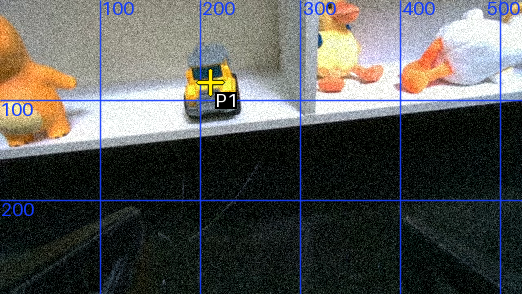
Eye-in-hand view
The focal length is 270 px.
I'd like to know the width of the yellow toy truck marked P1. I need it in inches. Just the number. 2.1
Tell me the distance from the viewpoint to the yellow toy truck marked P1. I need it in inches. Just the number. 11.2
